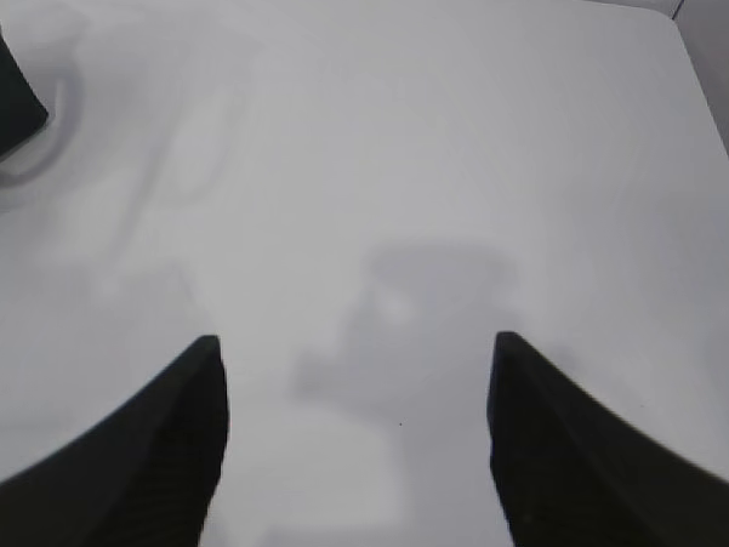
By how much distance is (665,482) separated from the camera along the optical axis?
0.234 ft

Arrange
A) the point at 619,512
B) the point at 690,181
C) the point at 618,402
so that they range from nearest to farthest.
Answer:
the point at 619,512, the point at 618,402, the point at 690,181

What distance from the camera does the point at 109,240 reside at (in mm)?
407

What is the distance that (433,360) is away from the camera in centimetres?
37.4

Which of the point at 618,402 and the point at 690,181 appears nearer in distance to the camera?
the point at 618,402

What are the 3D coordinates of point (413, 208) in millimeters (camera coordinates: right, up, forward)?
(36, 49, 445)

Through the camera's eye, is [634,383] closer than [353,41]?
Yes

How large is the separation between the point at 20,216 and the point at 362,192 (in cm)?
24.0

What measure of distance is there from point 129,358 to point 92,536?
0.32 m

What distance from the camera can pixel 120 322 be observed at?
1.222 feet

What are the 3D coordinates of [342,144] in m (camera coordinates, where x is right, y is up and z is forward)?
(-0.018, 0.104, 0.478)

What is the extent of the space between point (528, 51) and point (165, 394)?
0.56 m

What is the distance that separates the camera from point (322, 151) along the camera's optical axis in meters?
0.47

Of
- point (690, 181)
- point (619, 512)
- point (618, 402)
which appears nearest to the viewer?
point (619, 512)

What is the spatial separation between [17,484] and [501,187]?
1.412ft

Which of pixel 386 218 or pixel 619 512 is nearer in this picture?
pixel 619 512

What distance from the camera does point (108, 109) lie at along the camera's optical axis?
48.0 centimetres

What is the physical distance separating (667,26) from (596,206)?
0.29m

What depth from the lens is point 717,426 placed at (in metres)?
0.37

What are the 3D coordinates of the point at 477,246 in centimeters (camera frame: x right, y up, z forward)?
(8.1, 1.9, 42.8)

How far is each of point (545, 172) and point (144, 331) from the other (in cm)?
32.3

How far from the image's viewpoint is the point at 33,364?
353 millimetres

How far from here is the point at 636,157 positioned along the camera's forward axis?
1.631ft
